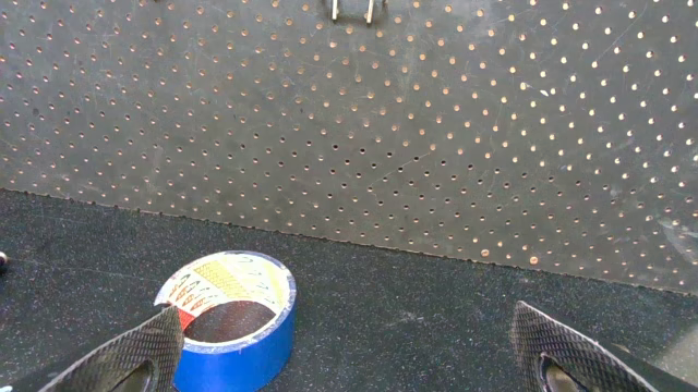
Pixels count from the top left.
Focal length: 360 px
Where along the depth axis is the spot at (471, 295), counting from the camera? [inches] approximately 13.2 in
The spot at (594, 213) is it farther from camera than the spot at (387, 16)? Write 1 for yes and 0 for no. 1
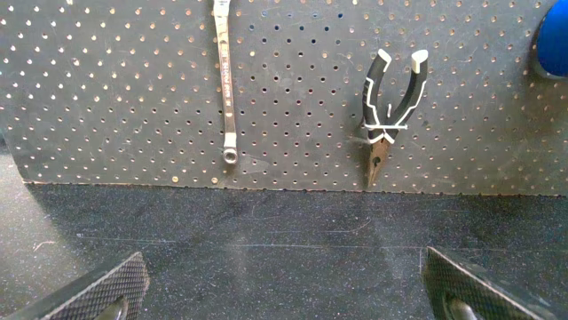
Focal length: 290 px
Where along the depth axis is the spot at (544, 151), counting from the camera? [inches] approximately 13.8 in
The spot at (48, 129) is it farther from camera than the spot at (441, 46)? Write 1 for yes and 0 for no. 1
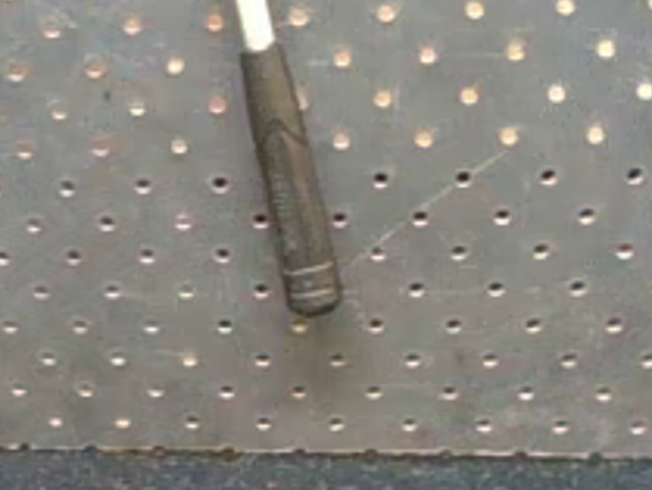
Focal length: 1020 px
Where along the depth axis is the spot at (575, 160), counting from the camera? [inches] approximately 13.4 in
